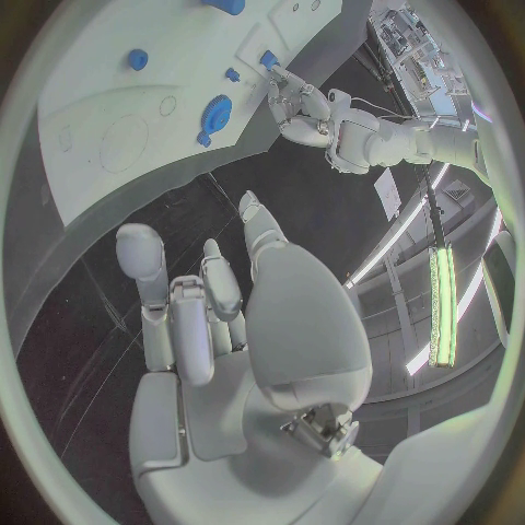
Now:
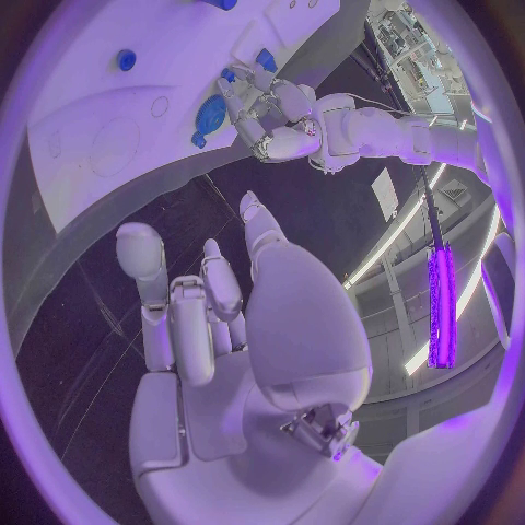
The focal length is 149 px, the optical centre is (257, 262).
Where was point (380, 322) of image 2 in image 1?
[381, 322]
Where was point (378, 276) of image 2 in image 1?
[381, 276]
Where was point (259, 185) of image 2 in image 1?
[261, 184]
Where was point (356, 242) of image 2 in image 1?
[358, 241]
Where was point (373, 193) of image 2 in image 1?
[375, 192]
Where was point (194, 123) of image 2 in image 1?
[199, 122]
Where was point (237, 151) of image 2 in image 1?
[241, 150]
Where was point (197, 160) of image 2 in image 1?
[202, 158]
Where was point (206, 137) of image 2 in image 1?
[211, 136]
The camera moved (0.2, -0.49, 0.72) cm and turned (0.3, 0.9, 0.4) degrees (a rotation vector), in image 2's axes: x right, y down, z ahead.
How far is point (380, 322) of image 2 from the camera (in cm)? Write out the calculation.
In image 1: (381, 322)
Lens distortion: too large to triangulate
Depth ≈ 194.2 cm
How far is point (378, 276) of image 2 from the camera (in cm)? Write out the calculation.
In image 1: (381, 276)
Lens distortion: too large to triangulate
Depth ≈ 223.2 cm
